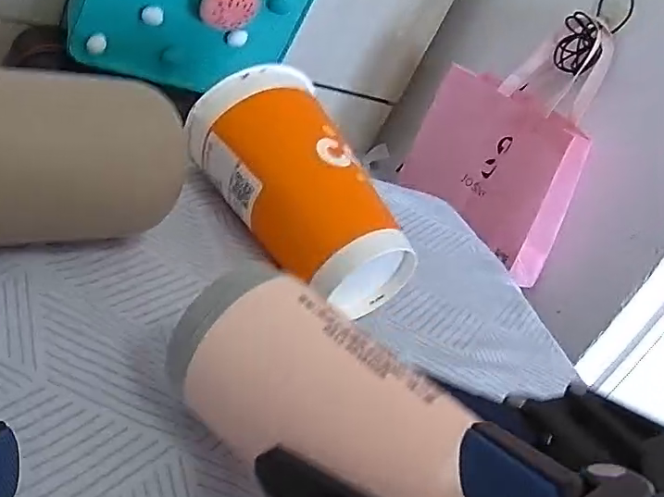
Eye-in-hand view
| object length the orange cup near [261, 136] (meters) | 0.149 |
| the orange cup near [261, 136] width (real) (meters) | 0.067 |
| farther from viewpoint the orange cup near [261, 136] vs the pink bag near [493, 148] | pink bag |
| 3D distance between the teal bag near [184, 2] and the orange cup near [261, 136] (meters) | 0.521 |
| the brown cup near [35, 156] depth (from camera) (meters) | 0.253 |
